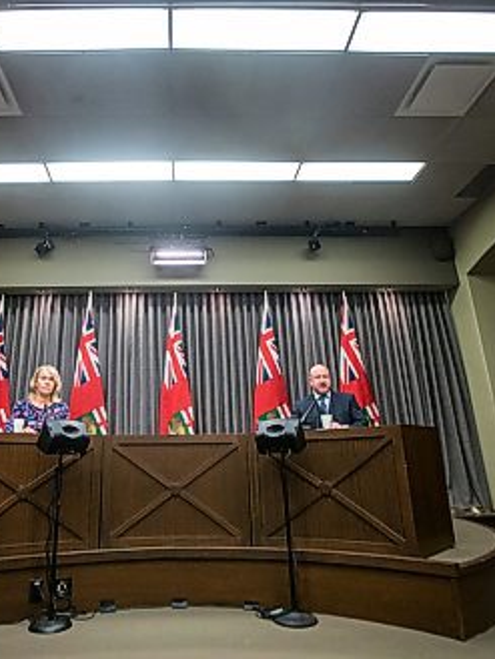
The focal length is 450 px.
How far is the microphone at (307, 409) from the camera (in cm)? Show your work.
Opposite edges: (309, 393), (309, 428)
Physical span across the line of sight: about 32.1 cm
Span in pixels = 428 - 393 = 35 px
Depth = focal length * physical span / span in pixels = 450 * 32.1 / 35 = 412.7 cm
